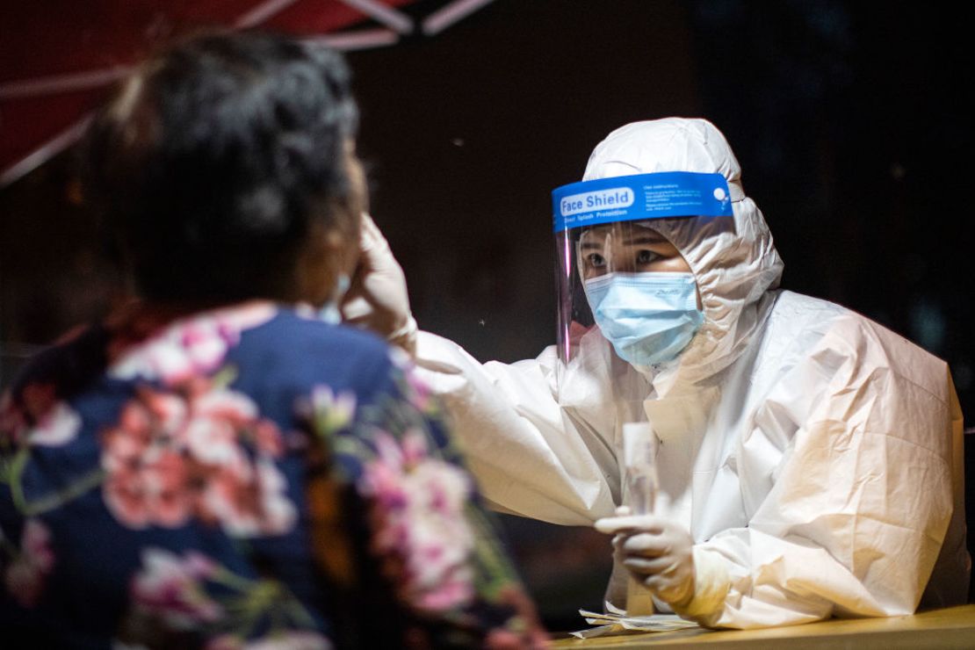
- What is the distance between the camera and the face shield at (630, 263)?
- 2198 millimeters
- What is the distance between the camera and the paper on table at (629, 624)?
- 2094 millimeters
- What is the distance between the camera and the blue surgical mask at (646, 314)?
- 2169 millimeters
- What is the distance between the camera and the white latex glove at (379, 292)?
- 1869 millimeters
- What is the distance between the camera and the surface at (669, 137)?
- 2248 millimeters
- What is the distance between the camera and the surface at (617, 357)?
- 2264 millimeters
